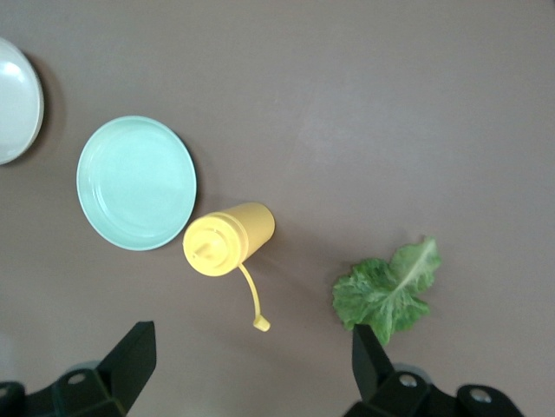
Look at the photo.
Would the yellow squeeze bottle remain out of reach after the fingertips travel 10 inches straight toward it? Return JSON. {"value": false}
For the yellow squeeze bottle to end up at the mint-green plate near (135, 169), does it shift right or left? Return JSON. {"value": "left"}
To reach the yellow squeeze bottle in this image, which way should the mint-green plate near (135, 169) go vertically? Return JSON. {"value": "down"}
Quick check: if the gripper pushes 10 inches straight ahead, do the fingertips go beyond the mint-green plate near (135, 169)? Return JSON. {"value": false}
